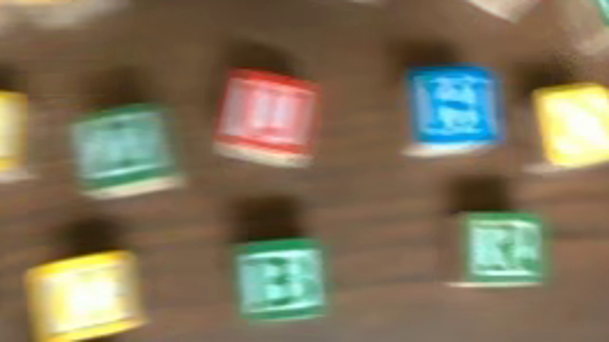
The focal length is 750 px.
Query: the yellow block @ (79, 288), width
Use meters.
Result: approximately 0.039 meters
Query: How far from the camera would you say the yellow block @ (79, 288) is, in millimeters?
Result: approximately 279 millimeters
